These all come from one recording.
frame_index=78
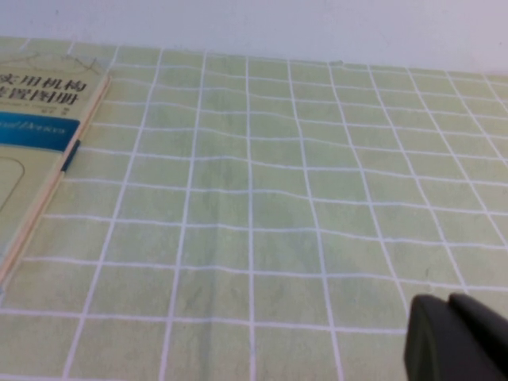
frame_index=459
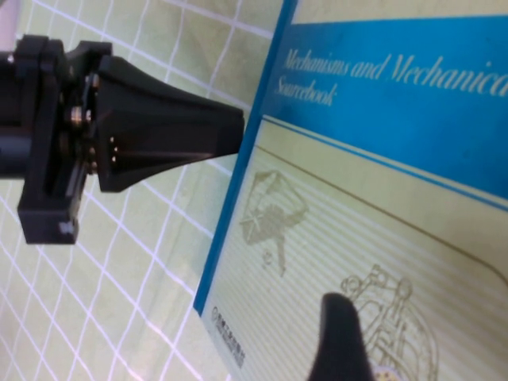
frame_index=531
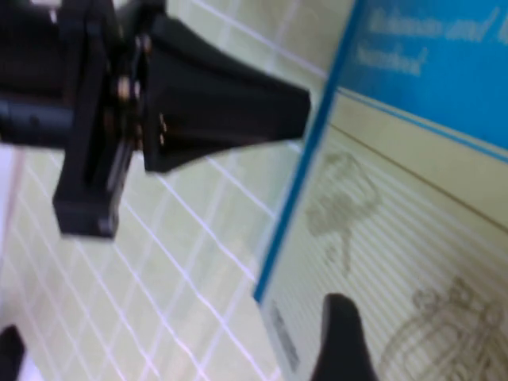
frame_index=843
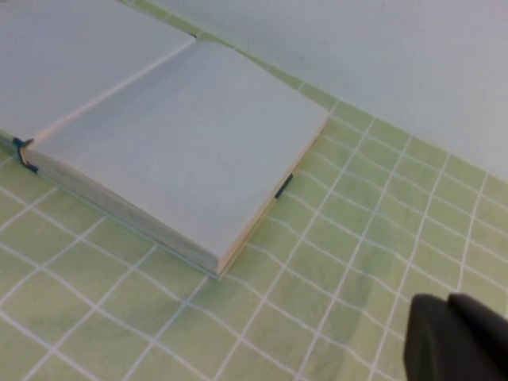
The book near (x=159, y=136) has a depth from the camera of 43 centimeters.
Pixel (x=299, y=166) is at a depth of 50 centimeters.
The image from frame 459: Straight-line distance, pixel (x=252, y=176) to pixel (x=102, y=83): 8 centimeters.
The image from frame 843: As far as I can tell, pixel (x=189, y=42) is 55 centimeters from the camera.
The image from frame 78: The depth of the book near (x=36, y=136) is 36 centimeters.
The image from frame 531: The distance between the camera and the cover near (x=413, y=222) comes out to 20 centimeters.
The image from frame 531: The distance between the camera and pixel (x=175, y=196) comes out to 33 centimeters.
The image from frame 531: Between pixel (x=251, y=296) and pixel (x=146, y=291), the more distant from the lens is pixel (x=146, y=291).
